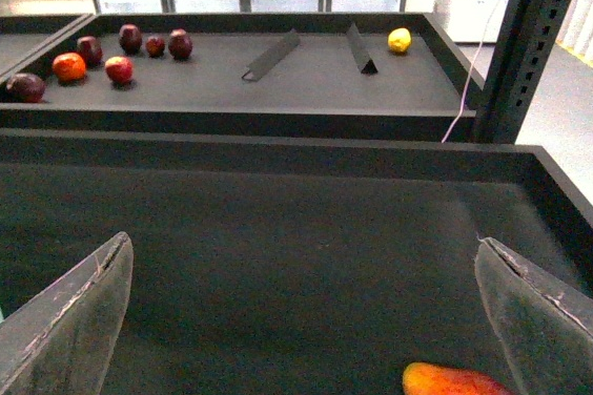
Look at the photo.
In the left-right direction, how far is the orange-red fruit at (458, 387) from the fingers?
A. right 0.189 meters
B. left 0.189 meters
A

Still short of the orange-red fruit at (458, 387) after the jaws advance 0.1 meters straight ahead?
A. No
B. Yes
B

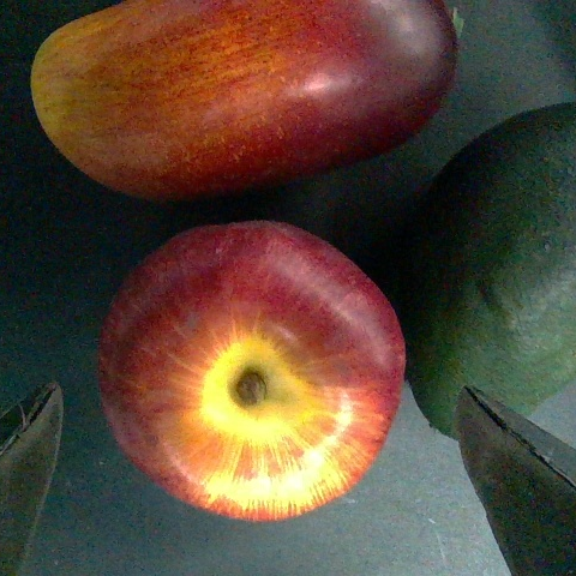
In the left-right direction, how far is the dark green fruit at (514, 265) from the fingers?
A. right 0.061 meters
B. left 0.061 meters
A

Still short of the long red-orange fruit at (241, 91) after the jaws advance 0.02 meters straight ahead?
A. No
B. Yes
B

